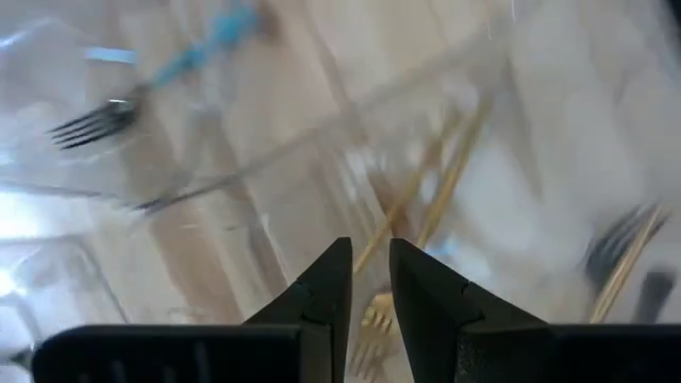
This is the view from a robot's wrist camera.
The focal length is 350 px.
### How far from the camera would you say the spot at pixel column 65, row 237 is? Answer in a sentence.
The spot at pixel column 65, row 237 sits about 10.9 inches away.

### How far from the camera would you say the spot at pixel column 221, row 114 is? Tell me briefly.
Looks like 10.2 inches.

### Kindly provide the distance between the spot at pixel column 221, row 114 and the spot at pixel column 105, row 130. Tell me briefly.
About 3.8 inches.

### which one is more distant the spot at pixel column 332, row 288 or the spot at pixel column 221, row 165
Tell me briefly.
The spot at pixel column 221, row 165.

